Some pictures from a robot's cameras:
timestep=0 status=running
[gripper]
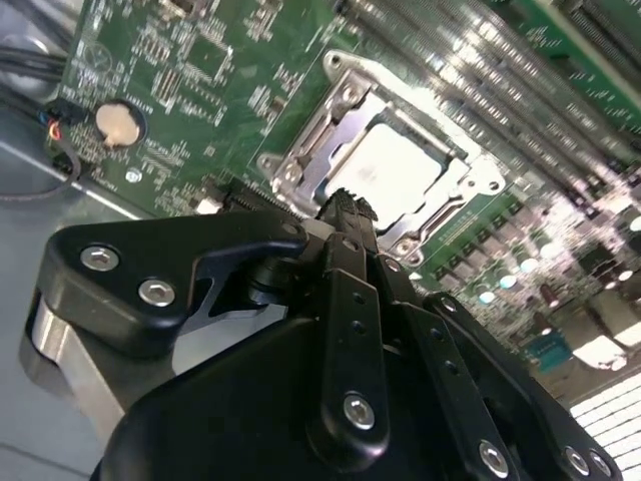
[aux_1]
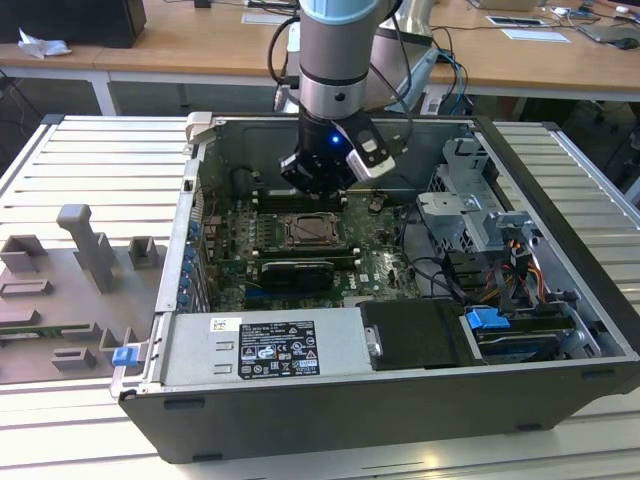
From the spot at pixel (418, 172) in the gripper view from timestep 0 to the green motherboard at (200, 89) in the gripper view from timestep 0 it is 104 mm.
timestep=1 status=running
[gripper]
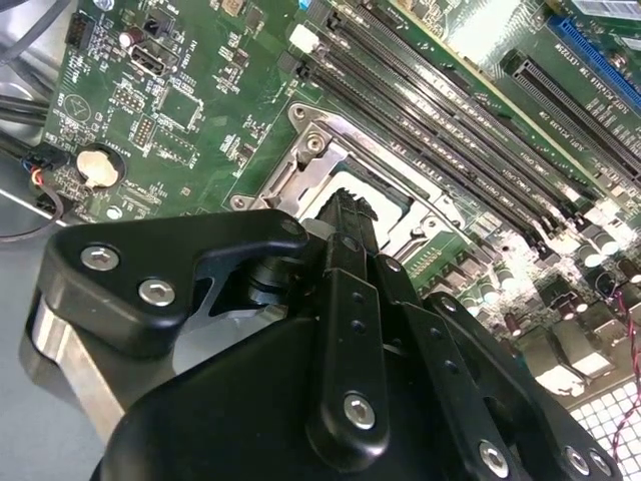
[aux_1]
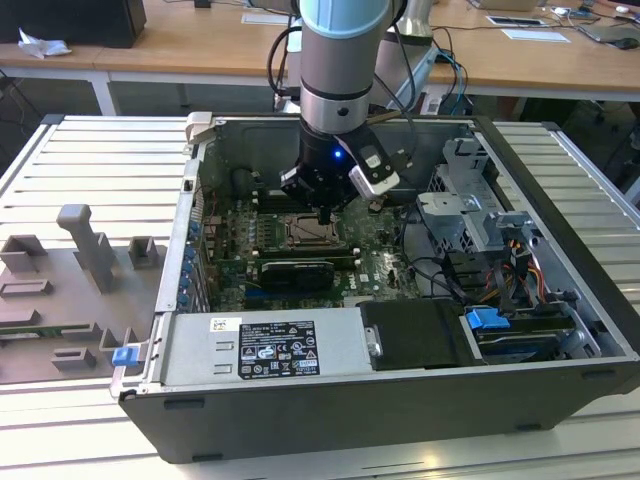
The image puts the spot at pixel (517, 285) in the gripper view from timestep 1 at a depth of 218 mm.
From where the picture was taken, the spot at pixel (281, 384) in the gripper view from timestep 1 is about 69 mm away.
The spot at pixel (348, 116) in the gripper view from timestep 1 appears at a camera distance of 172 mm.
